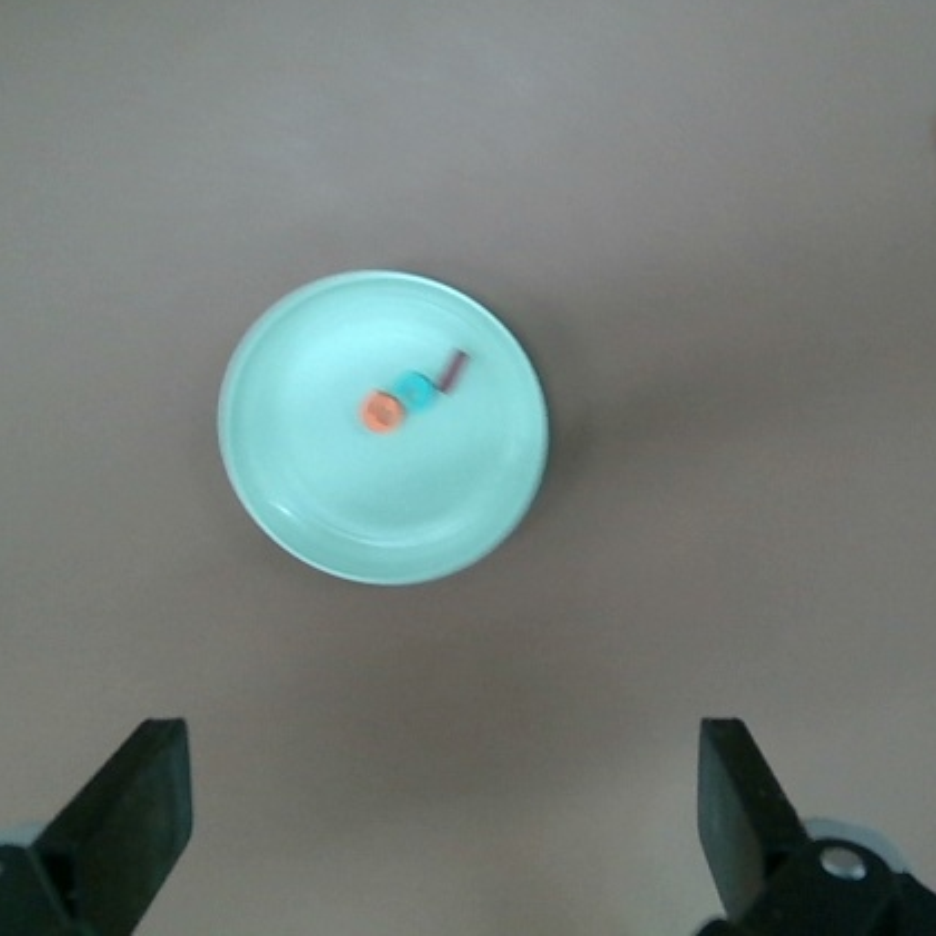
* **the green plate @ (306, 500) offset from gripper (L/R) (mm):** 115 to the left
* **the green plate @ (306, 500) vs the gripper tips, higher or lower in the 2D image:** higher
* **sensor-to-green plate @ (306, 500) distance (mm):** 550
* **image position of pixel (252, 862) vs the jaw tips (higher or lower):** lower
